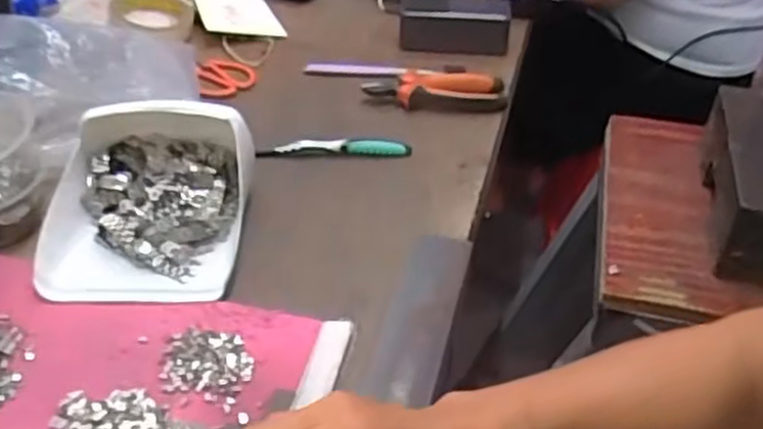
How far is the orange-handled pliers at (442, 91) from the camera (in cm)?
79.6
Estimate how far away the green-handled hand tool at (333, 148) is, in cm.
71.1
